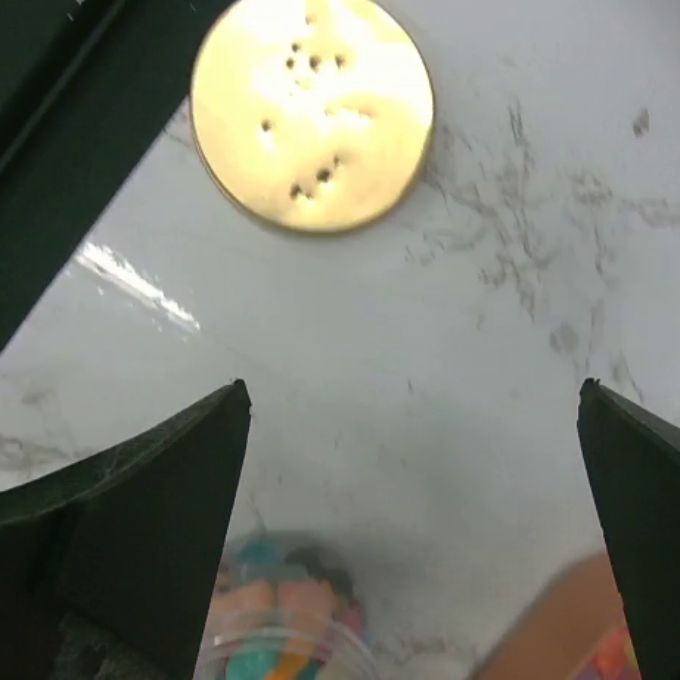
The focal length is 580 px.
Relative to my fingers, the round gold lid is on my left.
The fingertips would come level with the round gold lid after a forward move of 4.1 inches.
